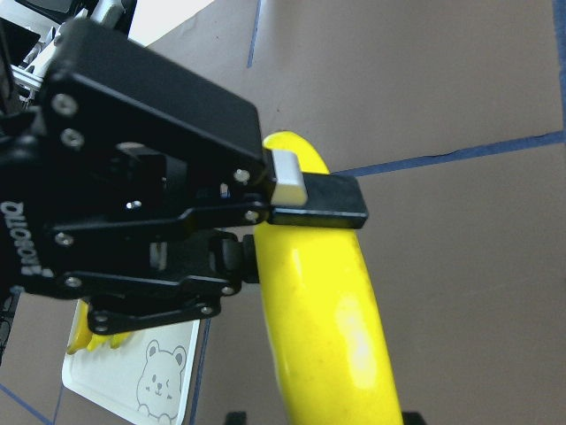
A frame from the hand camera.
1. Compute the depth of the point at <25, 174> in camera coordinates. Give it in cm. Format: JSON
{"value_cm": 11.9}
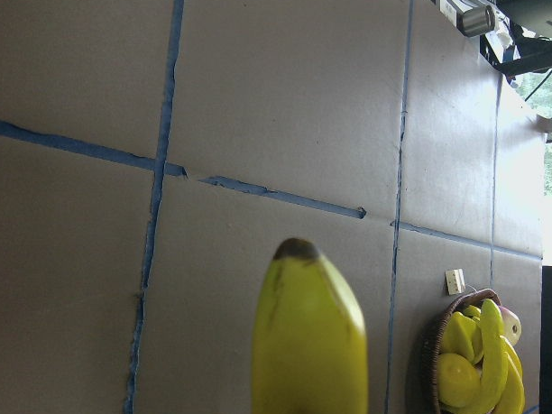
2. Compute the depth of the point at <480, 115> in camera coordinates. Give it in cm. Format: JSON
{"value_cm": 87.1}
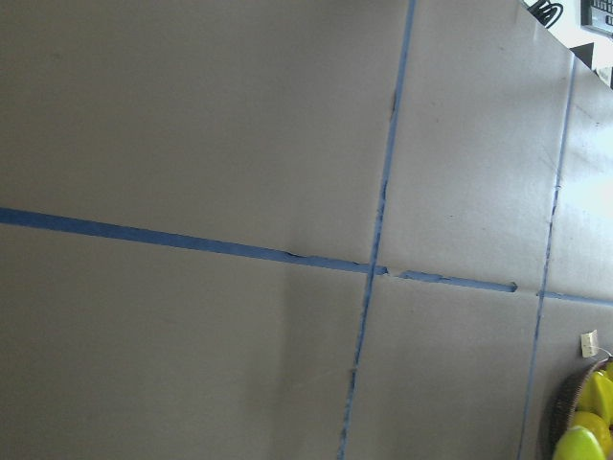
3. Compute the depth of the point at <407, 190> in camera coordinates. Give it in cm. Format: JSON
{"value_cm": 50.6}
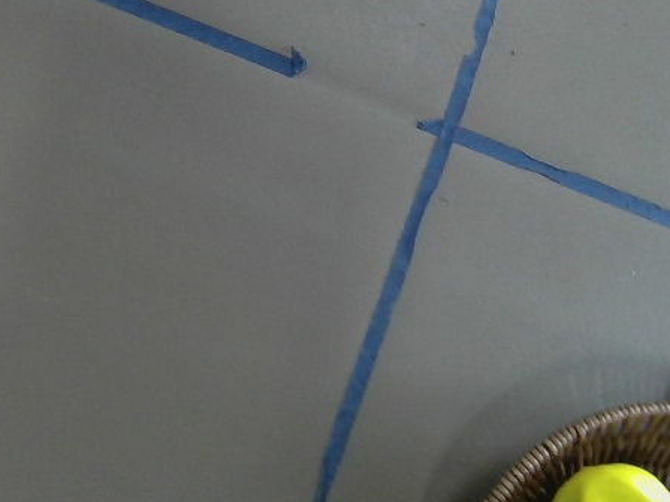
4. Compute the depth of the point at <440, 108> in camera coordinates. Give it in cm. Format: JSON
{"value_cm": 38.7}
